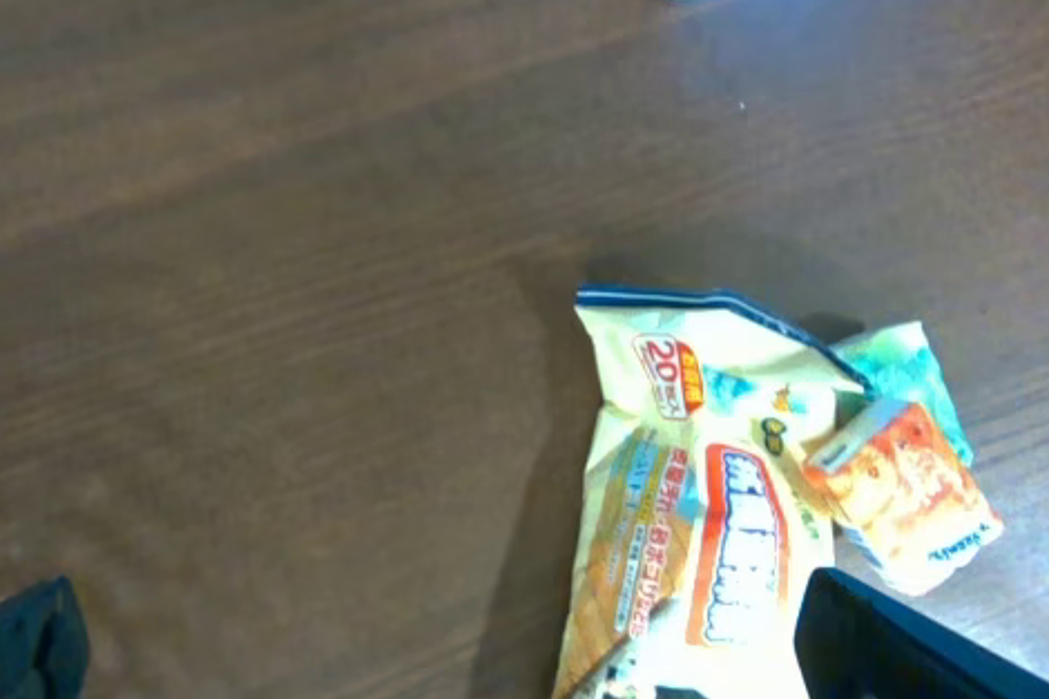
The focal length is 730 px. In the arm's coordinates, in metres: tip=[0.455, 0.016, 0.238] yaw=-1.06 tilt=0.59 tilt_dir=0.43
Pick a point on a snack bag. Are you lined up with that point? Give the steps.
Snack bag: pixel (704, 541)
Going straight down, the gripper lands at: (413, 498)
Offset right in the picture ≈ 0.117 m
Offset up in the picture ≈ -0.013 m
Picture right, in the arm's axes = (cos(yaw), sin(yaw)) = (cos(-1.06), sin(-1.06)) = (0.489, -0.872)
Picture up, in the arm's axes = (-sin(yaw), cos(yaw)) = (0.872, 0.489)
Move = offset right × picture right + offset up × picture up = 0.117 × (0.489, -0.872) + (-0.013) × (0.872, 0.489) = (0.046, -0.108) m
Goal = tip + move = (0.455, 0.016) + (0.046, -0.108) = (0.501, -0.092) m
Distance to move = √(0.046² + (-0.108)²) = 0.117 m
Lined up (within 0.02 m)? 0.117 ≥ 0.02, so no
